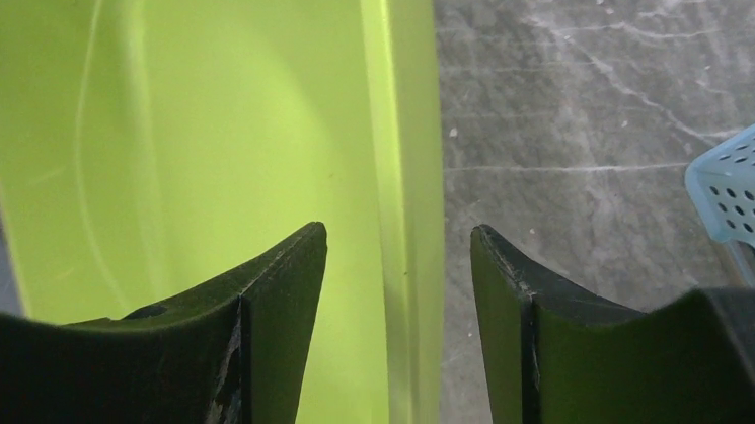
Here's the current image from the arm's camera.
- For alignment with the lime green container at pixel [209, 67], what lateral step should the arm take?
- left 11.9cm
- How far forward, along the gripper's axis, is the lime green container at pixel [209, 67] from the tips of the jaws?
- 13.9cm
